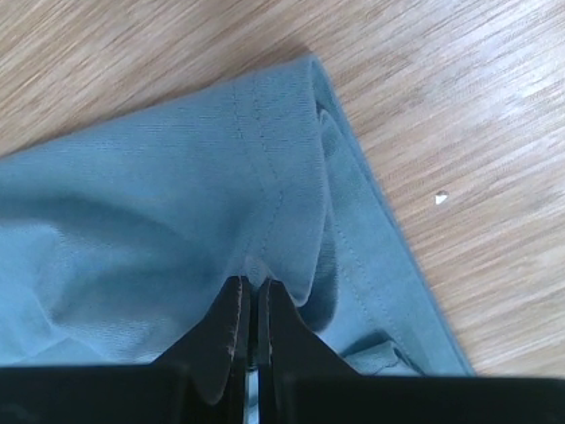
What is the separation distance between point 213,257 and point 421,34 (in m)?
0.099

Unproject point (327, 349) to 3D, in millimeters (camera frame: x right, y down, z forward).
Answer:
(8, 24, 92)

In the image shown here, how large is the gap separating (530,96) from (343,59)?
57 millimetres

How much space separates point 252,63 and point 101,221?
0.249 ft

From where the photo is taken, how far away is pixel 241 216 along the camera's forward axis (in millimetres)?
178

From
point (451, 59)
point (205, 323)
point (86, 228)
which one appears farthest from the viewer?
point (86, 228)

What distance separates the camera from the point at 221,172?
0.172 meters

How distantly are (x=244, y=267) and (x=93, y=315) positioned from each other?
62 millimetres

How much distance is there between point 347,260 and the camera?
7.37 inches

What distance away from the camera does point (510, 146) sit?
166 millimetres

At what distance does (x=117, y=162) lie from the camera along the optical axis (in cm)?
17.2

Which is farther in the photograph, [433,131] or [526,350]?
[526,350]

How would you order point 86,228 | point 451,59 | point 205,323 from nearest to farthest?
point 205,323
point 451,59
point 86,228

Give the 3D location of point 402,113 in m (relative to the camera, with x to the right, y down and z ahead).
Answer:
(0.037, -0.030, 0.164)

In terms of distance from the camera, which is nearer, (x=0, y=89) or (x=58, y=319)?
(x=0, y=89)

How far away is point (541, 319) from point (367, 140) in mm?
96

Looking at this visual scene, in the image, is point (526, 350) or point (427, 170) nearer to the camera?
point (427, 170)

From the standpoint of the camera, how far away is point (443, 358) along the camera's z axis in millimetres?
202

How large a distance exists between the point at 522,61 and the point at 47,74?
144mm

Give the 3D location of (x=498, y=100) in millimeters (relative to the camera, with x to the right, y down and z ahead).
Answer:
(65, -33, 160)

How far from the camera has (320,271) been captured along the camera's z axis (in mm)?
189

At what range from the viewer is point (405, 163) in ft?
0.561

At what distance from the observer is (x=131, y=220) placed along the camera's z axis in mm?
183
